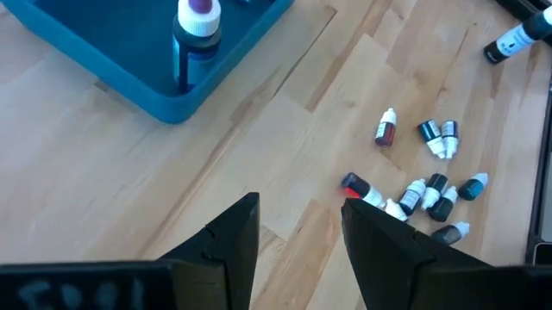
- To hold on to the red-labelled bottle seen at (388,123) for as long as possible while panning, which way should the camera go, left or right?
- right
- Rotate the picture 270 degrees clockwise. Does the white cap seen at (200,24) end up above or below the red-labelled bottle seen at (388,123)?
- below
